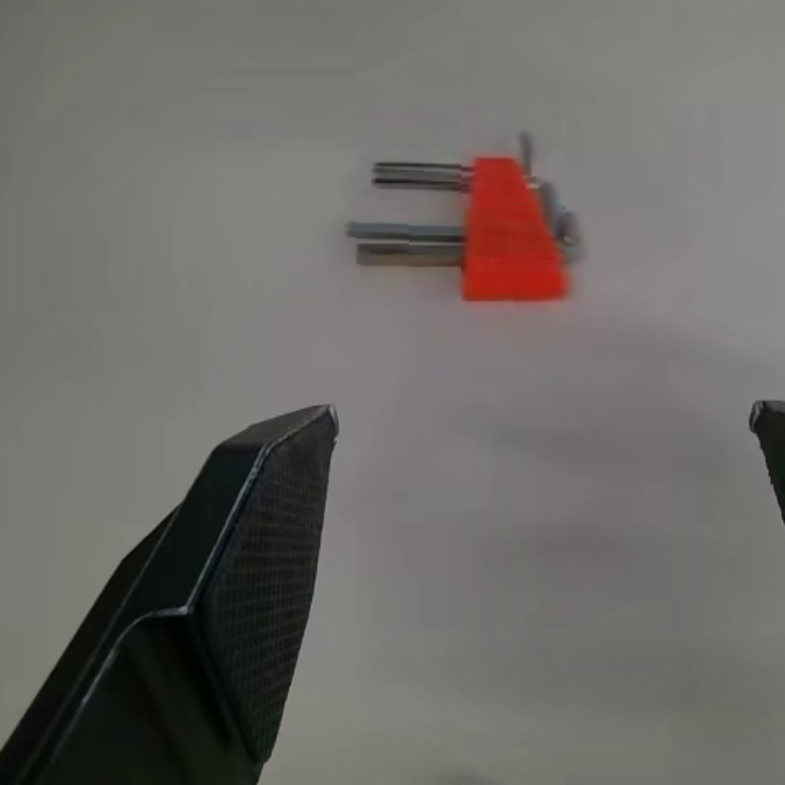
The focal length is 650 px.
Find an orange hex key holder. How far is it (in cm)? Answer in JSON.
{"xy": [517, 241], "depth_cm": 19.7}
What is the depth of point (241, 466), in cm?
7.1
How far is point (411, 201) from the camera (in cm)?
21.1
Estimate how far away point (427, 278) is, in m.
0.201
